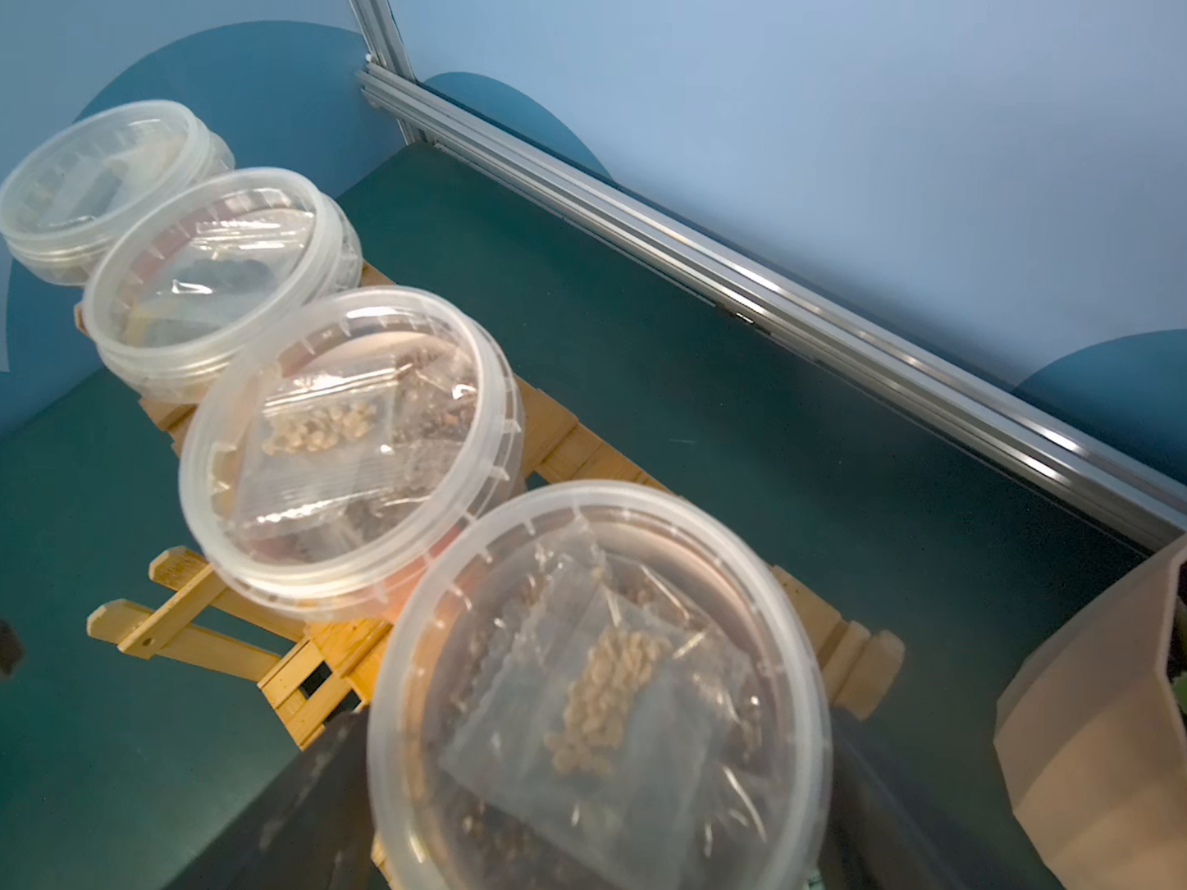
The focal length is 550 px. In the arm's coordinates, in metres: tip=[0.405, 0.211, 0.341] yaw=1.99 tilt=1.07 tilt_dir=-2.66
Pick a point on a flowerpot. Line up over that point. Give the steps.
Flowerpot: at (1113, 805)
Spot straight below the gripper: (636, 814)
Offset right in the image: about 0.211 m
Offset up in the image: about 0.000 m
Image right, in the arm's axes = (cos(yaw), sin(yaw)) = (cos(1.99), sin(1.99)) = (-0.407, 0.913)
Image up, in the arm's axes = (-sin(yaw), cos(yaw)) = (-0.913, -0.407)
Move = offset right * image right + offset up * image up = 0.211 * (-0.407, 0.913) + 0.000 * (-0.913, -0.407) = (-0.086, 0.193) m
New position = tip + move = (0.405, 0.211) + (-0.086, 0.193) = (0.319, 0.404) m
Distance to move = sqrt((-0.086)^2 + 0.193^2) = 0.211 m
Lined up already (within 0.02 m)? 0.211 >= 0.02, so no
